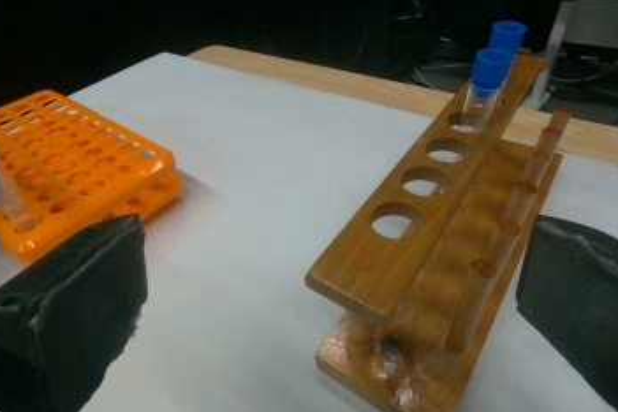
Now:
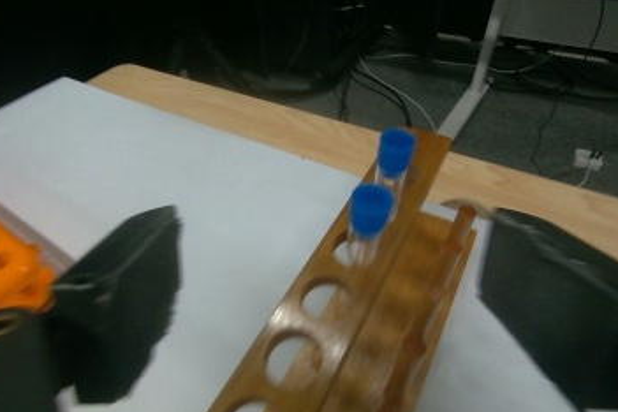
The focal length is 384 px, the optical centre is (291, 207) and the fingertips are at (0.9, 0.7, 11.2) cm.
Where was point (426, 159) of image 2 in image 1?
[522, 70]
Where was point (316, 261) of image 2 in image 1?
[433, 129]
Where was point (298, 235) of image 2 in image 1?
[388, 161]
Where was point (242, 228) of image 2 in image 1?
[336, 154]
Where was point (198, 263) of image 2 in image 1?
[299, 178]
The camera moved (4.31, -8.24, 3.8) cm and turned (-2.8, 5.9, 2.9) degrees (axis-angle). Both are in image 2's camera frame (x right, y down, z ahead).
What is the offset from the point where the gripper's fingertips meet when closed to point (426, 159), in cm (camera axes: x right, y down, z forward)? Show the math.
Same point in image 1: (522, 70)
Lens distortion: small
With the camera's turn undone = (522, 70) rotated by (2.8, -5.9, -2.9) degrees = (468, 46)
Parallax in y = 46 - 159 = -113 px
Pixels from centre = 46 - 207 = -161 px
Depth = (focal length * move down - pixels from centre * move ahead) / parallax = (384 * (-8.24) - (-161) * 3.8) / (-113) = (-3164.16 - (-611.8)) / (-113) = -2552.36 / (-113) = 22.6 cm
Right of the camera = (x - centre x) * depth / focal length = (426 - 291) * 22.6 / 384 = 7.9 cm
Down from the camera = (y - centre y) * depth / focal length = (159 - 207) * 22.6 / 384 = -2.8 cm
Offset = (right, down, depth) - fingertips = (7.9, -2.8, 22.6) - (0.9, 0.7, 11.2) = (7.0, -3.5, 11.4) cm
Between the fingers? no
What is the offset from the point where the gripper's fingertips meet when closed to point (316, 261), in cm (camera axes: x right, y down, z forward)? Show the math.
Same point in image 1: (433, 129)
Lens distortion: small
With the camera's turn undone = (433, 129) rotated by (2.8, -5.9, -2.9) degrees = (386, 106)
Parallax in y = 106 - 261 = -155 px
Pixels from centre = 106 - 207 = -101 px
Depth = (focal length * move down - pixels from centre * move ahead) / parallax = (384 * (-8.24) - (-101) * 3.8) / (-155) = (-3164.16 - (-383.8)) / (-155) = -2780.36 / (-155) = 17.9 cm
Right of the camera = (x - centre x) * depth / focal length = (316 - 291) * 17.9 / 384 = 1.2 cm
Down from the camera = (y - centre y) * depth / focal length = (261 - 207) * 17.9 / 384 = 2.5 cm
Offset = (right, down, depth) - fingertips = (1.2, 2.5, 17.9) - (0.9, 0.7, 11.2) = (0.3, 1.8, 6.7) cm
Between the fingers? no
